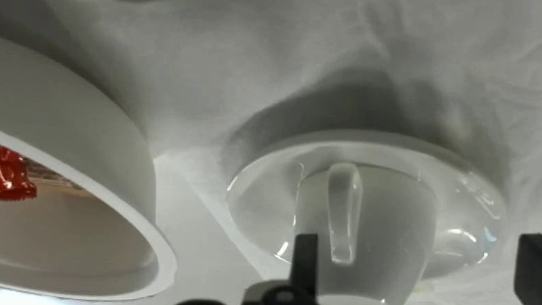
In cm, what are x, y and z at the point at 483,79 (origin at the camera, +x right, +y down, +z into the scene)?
(6.8, -2.4, 15.9)

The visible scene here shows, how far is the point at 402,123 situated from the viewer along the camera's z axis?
18.2 centimetres

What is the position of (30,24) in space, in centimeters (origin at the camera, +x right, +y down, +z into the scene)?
(-7.7, -4.1, 17.9)

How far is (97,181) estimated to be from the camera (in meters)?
0.159

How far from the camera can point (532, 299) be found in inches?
5.59

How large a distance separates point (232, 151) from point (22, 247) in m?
0.126

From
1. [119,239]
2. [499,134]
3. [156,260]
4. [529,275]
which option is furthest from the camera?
[119,239]

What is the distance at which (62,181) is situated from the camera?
0.229 metres

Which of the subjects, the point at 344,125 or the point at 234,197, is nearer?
the point at 344,125

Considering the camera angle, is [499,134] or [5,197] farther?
[5,197]

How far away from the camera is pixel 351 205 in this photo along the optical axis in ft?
0.612

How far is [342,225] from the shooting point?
0.607ft

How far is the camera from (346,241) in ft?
0.606

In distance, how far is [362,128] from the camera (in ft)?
0.619

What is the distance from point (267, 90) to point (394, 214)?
67 millimetres

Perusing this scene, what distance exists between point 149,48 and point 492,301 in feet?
0.778

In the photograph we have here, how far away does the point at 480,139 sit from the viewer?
180mm

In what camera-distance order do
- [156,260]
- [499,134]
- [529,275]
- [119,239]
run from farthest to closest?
[119,239]
[156,260]
[499,134]
[529,275]

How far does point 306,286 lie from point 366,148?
0.222 ft

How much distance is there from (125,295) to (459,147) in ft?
0.530

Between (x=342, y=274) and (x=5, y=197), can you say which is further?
(x=5, y=197)

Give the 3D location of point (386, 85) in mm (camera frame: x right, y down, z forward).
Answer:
(39, -22, 170)

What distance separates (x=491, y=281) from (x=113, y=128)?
209mm
